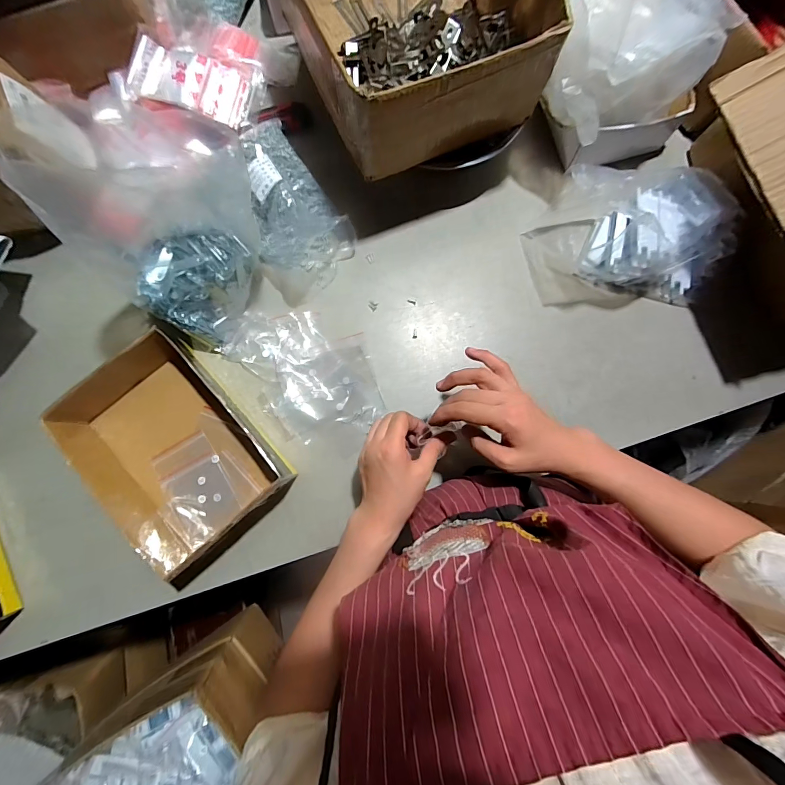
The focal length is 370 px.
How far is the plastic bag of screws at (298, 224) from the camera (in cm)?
51.5
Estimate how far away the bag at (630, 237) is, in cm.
51.3
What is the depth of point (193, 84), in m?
0.512
